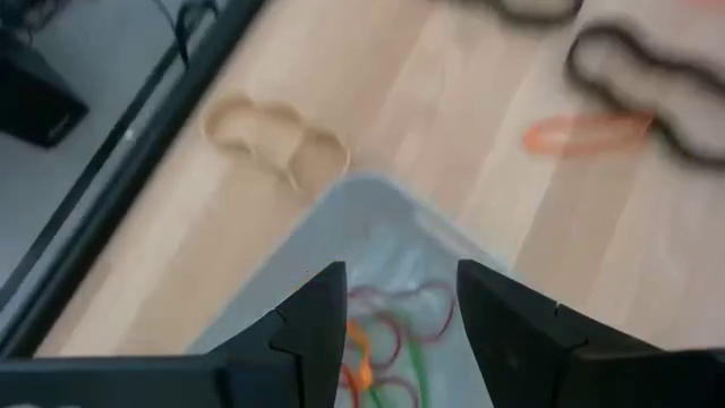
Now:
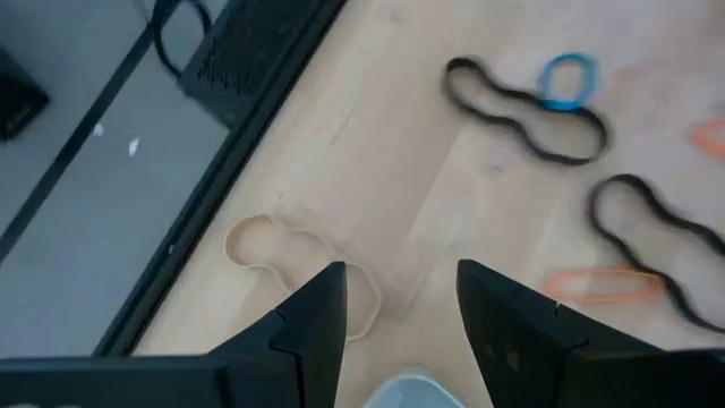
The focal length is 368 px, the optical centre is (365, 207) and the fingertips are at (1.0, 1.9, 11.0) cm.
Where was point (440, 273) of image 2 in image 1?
[413, 137]
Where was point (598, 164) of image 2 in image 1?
[577, 22]
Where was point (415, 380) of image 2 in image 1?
[365, 180]
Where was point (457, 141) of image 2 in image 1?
[430, 18]
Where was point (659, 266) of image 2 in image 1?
[647, 109]
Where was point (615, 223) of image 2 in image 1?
[597, 73]
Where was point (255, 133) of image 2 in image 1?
[243, 15]
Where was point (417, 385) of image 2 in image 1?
[368, 184]
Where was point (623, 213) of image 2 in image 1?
[606, 63]
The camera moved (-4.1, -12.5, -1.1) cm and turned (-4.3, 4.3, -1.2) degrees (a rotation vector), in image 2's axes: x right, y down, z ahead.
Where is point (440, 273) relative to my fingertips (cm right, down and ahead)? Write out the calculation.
In image 1: (413, 137)
Lens distortion: small
Without the rotation = (413, 137) rotated by (4.3, -4.3, 1.2) degrees = (387, 109)
Shift in y = 109 − 273 = -164 px
Pixels from centre = 109 − 207 = -98 px
Depth = (focal length × move down − pixels from centre × move ahead) ÷ shift = (368 × (-12.5) − (-98) × (-1.1)) ÷ (-164) = (-4600 − 107.8) ÷ (-164) = -4707.8 ÷ (-164) = 28.7 cm
Right of the camera = (x − centre x) × depth ÷ focal length = (440 − 365) × 28.7 ÷ 368 = 5.8 cm
Down from the camera = (y − centre y) × depth ÷ focal length = (273 − 207) × 28.7 ÷ 368 = 5.1 cm
From the fingertips = (right, down, depth) − fingertips = (5.8, 5.1, 28.7) − (1.0, 1.9, 11.0) = (4.8, 3.2, 17.7) cm
Between the fingers? no
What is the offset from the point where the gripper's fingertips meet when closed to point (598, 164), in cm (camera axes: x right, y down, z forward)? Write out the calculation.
In image 1: (577, 22)
Lens distortion: small
Without the rotation = (577, 22) rotated by (4.3, -4.3, 1.2) degrees = (553, -1)
Shift in y = -1 − 164 = -165 px
Pixels from centre = -1 − 207 = -208 px
Depth = (focal length × move down − pixels from centre × move ahead) ÷ shift = (368 × (-12.5) − (-208) × (-1.1)) ÷ (-165) = (-4600 − 228.8) ÷ (-165) = -4828.8 ÷ (-165) = 29.3 cm
Right of the camera ≈ 18.8 cm
Down from the camera ≈ -3.5 cm
From the fingertips = (right, down, depth) − fingertips = (18.8, -3.5, 29.3) − (1.0, 1.9, 11.0) = (17.8, -5.4, 18.3) cm
Between the fingers? no
